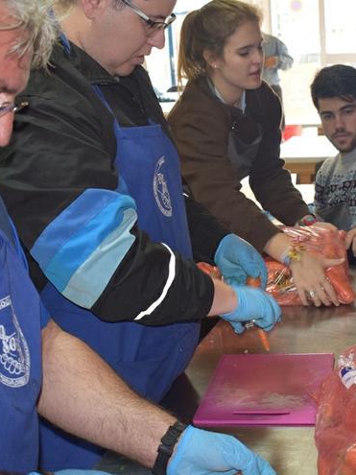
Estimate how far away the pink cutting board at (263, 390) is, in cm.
174.9
